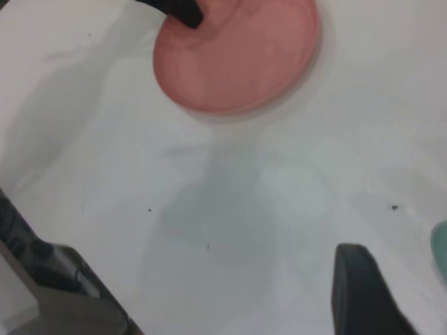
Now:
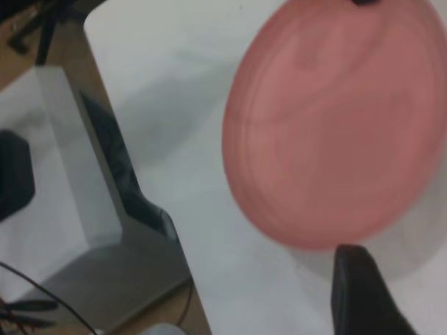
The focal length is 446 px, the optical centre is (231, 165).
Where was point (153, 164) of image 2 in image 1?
[45, 207]
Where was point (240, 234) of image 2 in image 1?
[149, 240]
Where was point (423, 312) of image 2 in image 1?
[322, 242]
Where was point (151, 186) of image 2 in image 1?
[48, 229]
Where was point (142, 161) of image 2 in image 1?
[33, 208]
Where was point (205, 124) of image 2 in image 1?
[87, 153]
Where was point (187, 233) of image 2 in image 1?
[98, 259]
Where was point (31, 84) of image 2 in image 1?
out of view
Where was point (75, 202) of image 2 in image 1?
out of view
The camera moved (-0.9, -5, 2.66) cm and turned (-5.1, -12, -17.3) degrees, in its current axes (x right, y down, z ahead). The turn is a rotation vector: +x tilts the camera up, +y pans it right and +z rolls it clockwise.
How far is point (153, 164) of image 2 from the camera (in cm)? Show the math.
Same point in image 1: (45, 207)
Lens distortion: small
With the camera's turn undone = (45, 207) rotated by (5.1, 12, 17.3) degrees = (148, 126)
Shift in y = 126 - 164 = -38 px
Pixels from centre = 126 - 165 = -39 px
Depth = (focal length · move down - pixels from centre · move ahead) / shift = (446 · (-5) - (-39) · 2.66) / (-38) = (-2230 - (-103.74)) / (-38) = -2126.26 / (-38) = 56.0 cm
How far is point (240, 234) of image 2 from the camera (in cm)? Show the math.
Same point in image 1: (149, 240)
Lens distortion: small
With the camera's turn undone = (149, 240) rotated by (5.1, 12, 17.3) degrees = (230, 186)
Shift in y = 186 - 234 = -48 px
Pixels from centre = 186 - 165 = 21 px
Depth = (focal length · move down - pixels from centre · move ahead) / shift = (446 · (-5) - 21 · 2.66) / (-48) = (-2230 - 55.86) / (-48) = -2285.86 / (-48) = 47.6 cm
